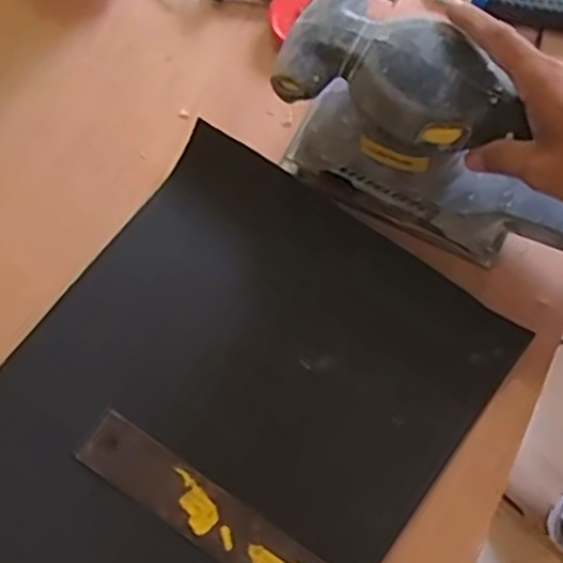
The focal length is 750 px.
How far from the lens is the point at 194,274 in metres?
0.643

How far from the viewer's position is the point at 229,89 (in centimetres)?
62.0

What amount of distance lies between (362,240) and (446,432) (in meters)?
0.151

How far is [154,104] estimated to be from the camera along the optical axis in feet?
2.060

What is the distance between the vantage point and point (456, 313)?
53.3 cm

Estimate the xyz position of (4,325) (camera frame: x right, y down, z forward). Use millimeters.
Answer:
(-215, 35, 620)

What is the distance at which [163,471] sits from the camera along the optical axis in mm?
538

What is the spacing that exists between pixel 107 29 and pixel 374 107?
29.9cm

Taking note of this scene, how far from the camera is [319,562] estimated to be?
0.508 meters

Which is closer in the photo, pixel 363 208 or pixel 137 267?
pixel 363 208

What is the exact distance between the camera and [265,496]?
0.524m

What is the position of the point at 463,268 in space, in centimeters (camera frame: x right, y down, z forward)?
(13.8, -1.0, 56.0)

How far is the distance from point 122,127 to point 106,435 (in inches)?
9.83

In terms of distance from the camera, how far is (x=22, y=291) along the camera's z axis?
625 mm

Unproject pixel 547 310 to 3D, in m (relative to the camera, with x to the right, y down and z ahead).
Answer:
(0.200, 0.022, 0.544)

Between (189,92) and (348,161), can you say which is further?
(189,92)

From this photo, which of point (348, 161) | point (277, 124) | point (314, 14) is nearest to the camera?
point (314, 14)

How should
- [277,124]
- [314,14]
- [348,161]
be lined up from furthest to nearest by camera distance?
[277,124] → [348,161] → [314,14]

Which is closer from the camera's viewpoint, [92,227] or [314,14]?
[314,14]

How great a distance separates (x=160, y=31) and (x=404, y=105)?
283mm

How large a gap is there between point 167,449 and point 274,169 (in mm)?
218

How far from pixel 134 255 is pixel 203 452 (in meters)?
0.186

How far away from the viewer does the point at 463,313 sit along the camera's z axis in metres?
0.531
